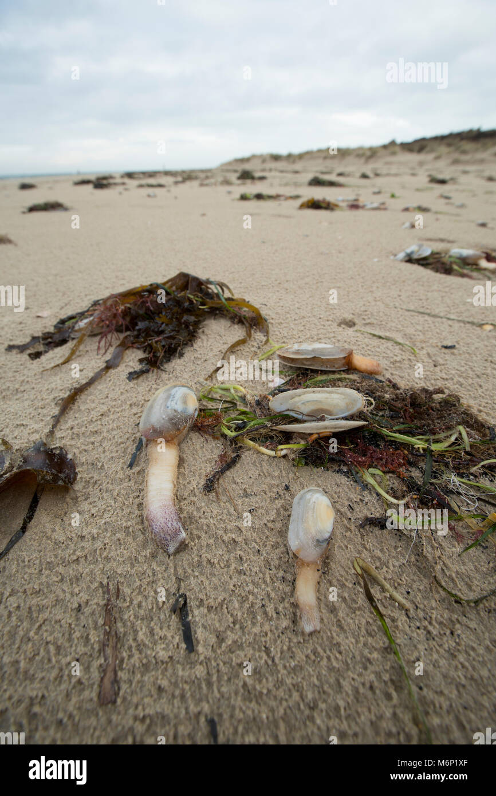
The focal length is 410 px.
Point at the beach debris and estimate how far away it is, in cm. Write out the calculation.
Location: (145, 324)
Edge pixels: (8, 350), (245, 300)
Span in pixels = sqrt((245 - 8)^2 + (350 - 300)^2) = 242 px
Physical span: about 41.1 cm
Distance from the camera = focal length * physical span / span in pixels = 410 * 41.1 / 242 = 69.6 cm
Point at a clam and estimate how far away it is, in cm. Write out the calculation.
Location: (165, 459)
Edge pixels: (161, 547), (169, 385)
Span in pixels = sqrt((169 - 161)^2 + (547 - 385)^2) = 162 px
Physical span: about 18.3 cm
Distance from the camera = focal length * physical span / span in pixels = 410 * 18.3 / 162 = 46.3 cm
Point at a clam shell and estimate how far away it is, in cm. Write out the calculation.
Location: (318, 403)
Edge pixels: (269, 404), (365, 402)
Span in pixels = sqrt((365 - 269)^2 + (404 - 402)^2) = 96 px
Physical span: about 11.3 cm
Distance from the camera = focal length * physical span / span in pixels = 410 * 11.3 / 96 = 48.3 cm
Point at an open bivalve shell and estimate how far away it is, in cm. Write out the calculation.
Location: (326, 358)
Edge pixels: (278, 352), (380, 365)
Span in pixels = sqrt((380 - 278)^2 + (365 - 352)^2) = 103 px
Physical span: about 14.1 cm
Distance from the camera = focal length * physical span / span in pixels = 410 * 14.1 / 103 = 56.1 cm
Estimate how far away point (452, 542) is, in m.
0.409
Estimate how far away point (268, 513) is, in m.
0.433
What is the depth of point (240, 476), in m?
0.468
